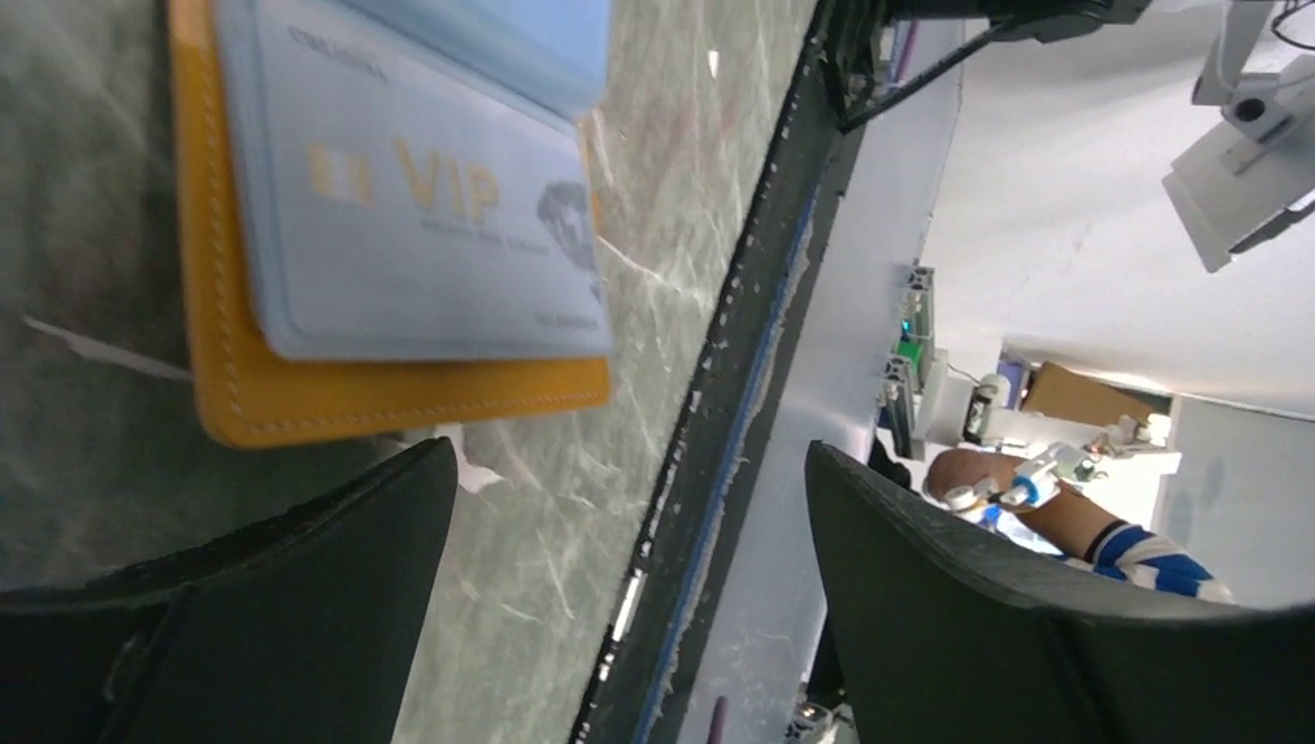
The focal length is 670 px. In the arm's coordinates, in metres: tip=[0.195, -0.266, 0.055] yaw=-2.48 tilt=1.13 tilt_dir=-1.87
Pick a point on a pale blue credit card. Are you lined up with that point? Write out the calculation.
Pale blue credit card: pixel (417, 216)
Where the gripper would land if it went straight down: (463, 409)
Gap right in the picture ≈ -0.028 m
Gap up in the picture ≈ 0.052 m
Picture right, in the arm's axes = (cos(yaw), sin(yaw)) = (cos(-2.48), sin(-2.48)) = (-0.789, -0.614)
Picture up, in the arm's axes = (-sin(yaw), cos(yaw)) = (0.614, -0.789)
Move = gap right · picture right + gap up · picture up = -0.028 · (-0.789, -0.614) + 0.052 · (0.614, -0.789) = (0.054, -0.024) m
Goal = tip + move = (0.195, -0.266) + (0.054, -0.024) = (0.249, -0.290) m
Distance to move = √(0.054² + (-0.024)²) = 0.059 m
Lined up (within 0.02 m)? 0.059 ≥ 0.02, so no
